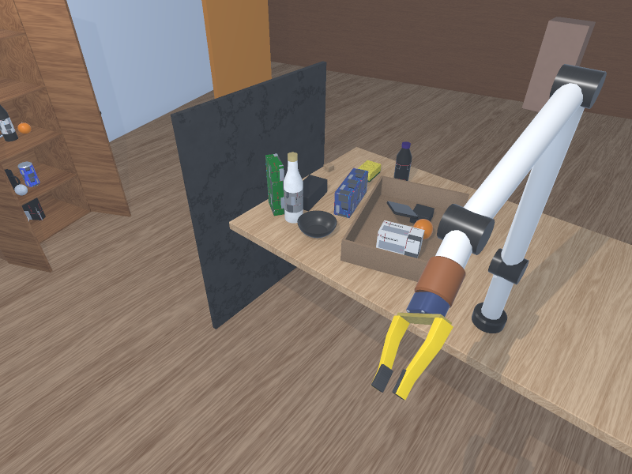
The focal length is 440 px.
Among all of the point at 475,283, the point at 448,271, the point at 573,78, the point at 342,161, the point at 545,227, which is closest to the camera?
the point at 448,271

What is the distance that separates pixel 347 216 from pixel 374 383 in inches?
34.64

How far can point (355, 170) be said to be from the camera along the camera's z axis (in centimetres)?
152.1

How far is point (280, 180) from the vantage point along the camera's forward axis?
1.375 meters

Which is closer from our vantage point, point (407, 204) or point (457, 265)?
point (457, 265)

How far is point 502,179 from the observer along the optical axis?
2.218 feet

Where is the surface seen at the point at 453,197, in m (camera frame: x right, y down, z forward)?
(0.457, -0.130, 1.453)

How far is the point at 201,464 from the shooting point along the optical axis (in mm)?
1451

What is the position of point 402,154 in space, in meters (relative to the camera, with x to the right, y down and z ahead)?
(0.304, -0.290, 1.531)

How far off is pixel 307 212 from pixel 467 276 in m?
0.519

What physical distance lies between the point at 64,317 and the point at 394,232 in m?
1.564

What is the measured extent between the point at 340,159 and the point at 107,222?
1532 mm

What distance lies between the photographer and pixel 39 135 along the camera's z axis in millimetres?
2281

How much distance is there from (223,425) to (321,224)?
2.656 feet

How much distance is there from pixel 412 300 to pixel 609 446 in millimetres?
1398

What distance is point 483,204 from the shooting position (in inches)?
26.21

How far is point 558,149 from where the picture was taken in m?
0.788

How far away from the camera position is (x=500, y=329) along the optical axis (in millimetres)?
1055

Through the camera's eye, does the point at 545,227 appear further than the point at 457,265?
Yes

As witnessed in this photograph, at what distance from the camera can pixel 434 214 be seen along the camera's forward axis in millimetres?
1462

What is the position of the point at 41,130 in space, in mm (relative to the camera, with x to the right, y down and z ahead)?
(-1465, -567, 2327)

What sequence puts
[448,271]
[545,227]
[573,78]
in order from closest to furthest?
[448,271], [573,78], [545,227]
